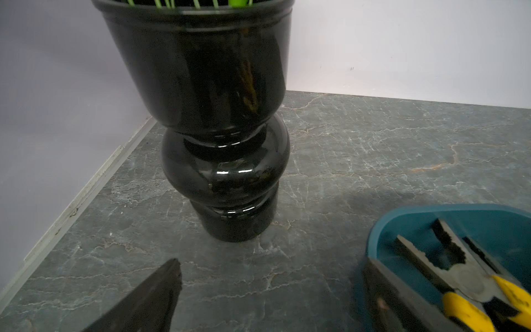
L/R of the pliers w.r.t. gripper: right
wrist-cam vertical offset from the gripper's centerline to the pliers (mm; positive means down): 35
the pliers along-axis distance ahead of gripper (mm): 5
